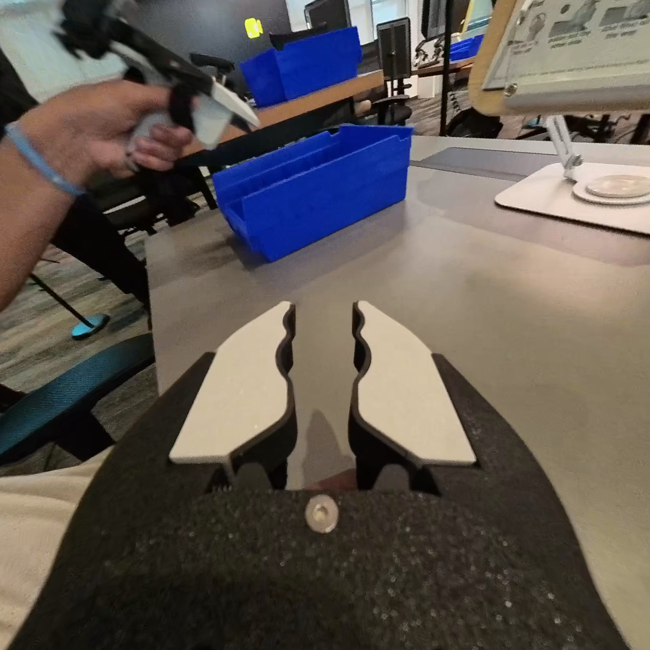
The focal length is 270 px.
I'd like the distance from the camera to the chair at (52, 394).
388 mm
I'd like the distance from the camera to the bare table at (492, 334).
238 mm
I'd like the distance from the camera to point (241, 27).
2887 mm
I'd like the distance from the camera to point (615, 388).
185 mm
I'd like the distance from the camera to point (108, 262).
1110 mm
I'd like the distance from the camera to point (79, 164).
294 mm
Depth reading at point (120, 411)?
1278 mm
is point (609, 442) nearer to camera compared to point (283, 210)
yes
